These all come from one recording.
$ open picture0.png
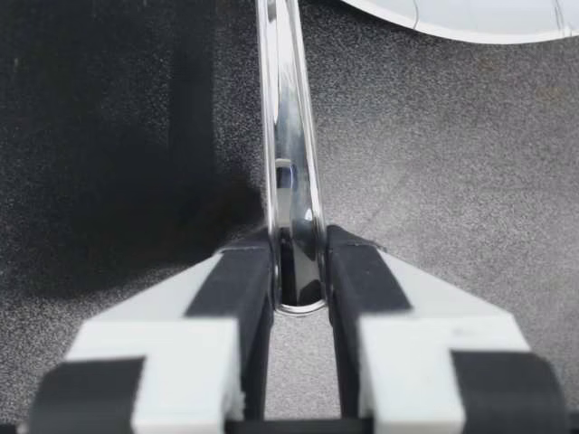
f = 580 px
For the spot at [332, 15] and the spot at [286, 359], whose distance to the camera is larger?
The spot at [286, 359] is further away.
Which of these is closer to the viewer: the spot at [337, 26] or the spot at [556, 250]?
The spot at [337, 26] is nearer the lens.
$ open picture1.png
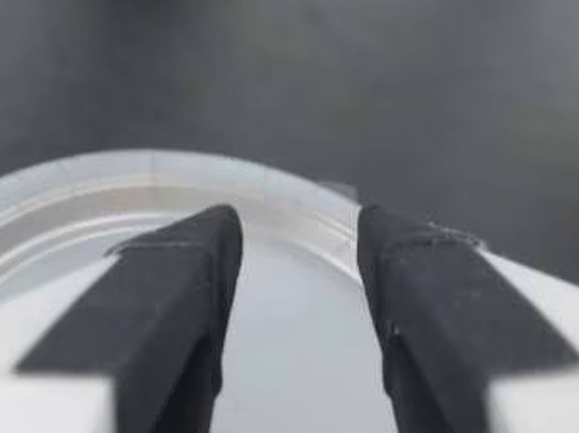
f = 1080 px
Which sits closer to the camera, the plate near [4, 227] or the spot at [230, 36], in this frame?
The plate near [4, 227], it seems.
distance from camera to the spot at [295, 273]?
The depth is 447 mm.
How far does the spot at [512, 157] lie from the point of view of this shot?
That's 536 mm.
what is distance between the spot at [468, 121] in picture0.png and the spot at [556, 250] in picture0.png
That's roughly 54 mm.
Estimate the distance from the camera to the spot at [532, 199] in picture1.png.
That's 519 mm.
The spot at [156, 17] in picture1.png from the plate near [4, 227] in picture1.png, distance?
About 162 mm apart.
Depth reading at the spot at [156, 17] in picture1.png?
That's 538 mm.
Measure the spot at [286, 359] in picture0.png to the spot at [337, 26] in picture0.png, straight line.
Close to 96 mm.
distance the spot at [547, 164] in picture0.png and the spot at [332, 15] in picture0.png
I get 79 mm.
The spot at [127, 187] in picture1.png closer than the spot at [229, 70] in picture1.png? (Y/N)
Y
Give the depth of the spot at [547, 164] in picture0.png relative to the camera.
I'd say 173 mm.
